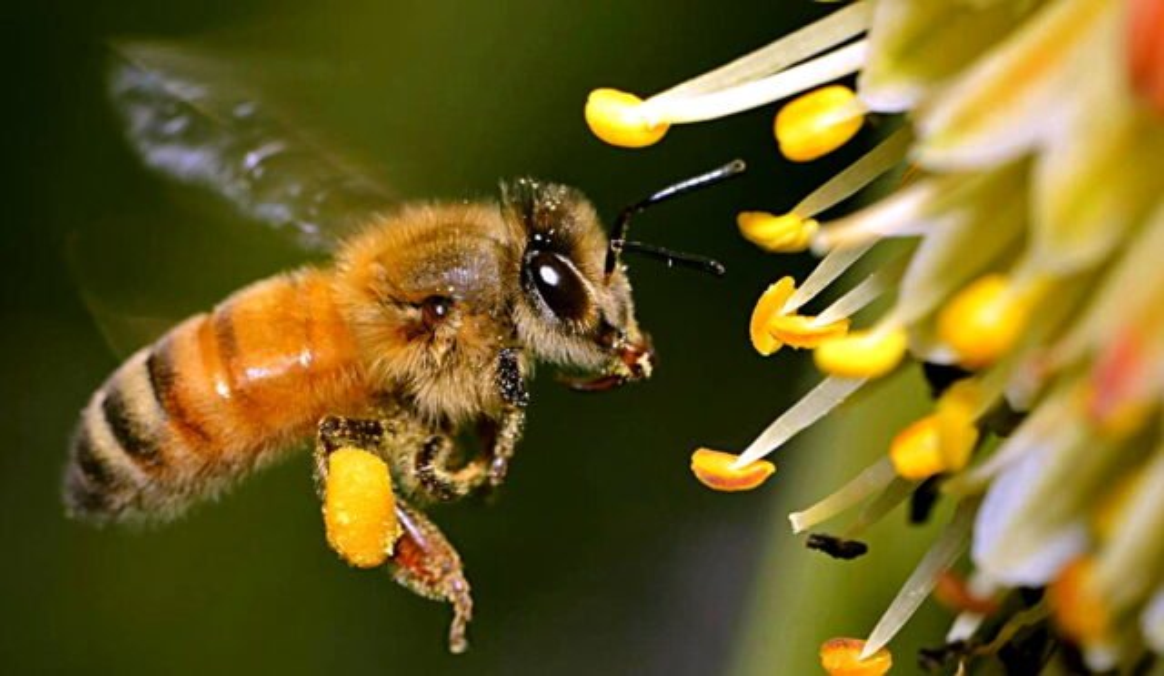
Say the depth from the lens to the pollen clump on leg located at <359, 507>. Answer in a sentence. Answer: The depth is 67 mm.
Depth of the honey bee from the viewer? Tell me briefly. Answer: Estimated at 69 mm.
